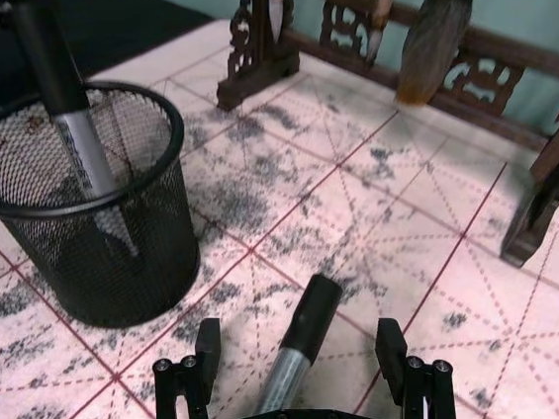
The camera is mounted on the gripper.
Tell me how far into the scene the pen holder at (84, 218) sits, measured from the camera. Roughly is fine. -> about 14 centimetres
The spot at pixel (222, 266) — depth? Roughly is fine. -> about 23 centimetres
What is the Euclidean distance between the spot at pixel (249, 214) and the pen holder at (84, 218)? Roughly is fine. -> about 12 centimetres
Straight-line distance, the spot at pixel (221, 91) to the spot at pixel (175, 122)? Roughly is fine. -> about 17 centimetres
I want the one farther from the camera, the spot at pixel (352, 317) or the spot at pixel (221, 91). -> the spot at pixel (221, 91)
